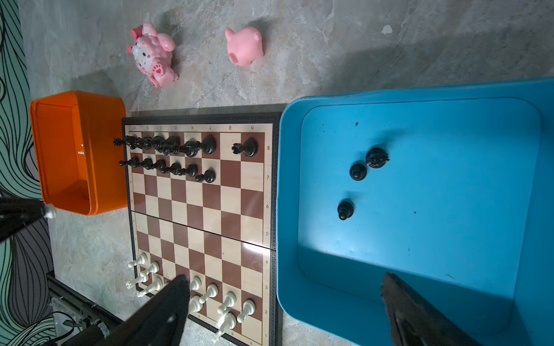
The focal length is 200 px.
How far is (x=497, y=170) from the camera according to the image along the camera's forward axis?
0.484 feet

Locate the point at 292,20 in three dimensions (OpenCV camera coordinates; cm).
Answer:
(1.7, -15.0, 20.8)

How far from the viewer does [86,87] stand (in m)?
0.401

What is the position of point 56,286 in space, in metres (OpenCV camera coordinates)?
(-0.604, 0.291, 0.577)

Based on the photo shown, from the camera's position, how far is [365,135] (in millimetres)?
186

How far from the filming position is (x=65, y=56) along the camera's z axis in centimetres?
42.2

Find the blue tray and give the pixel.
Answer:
[423,291]

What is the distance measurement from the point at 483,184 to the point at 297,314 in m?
0.185

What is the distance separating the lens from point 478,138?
151mm

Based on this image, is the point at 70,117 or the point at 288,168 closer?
the point at 288,168

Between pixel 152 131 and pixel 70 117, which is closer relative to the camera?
pixel 152 131

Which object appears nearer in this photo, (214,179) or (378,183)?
(378,183)

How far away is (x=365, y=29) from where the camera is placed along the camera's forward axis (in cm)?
18.0

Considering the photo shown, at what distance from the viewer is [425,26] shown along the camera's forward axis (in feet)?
0.525

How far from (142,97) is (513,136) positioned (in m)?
0.444

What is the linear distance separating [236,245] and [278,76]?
195 mm

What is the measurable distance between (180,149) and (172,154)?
0.051m

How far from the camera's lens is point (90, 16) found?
36.8 cm
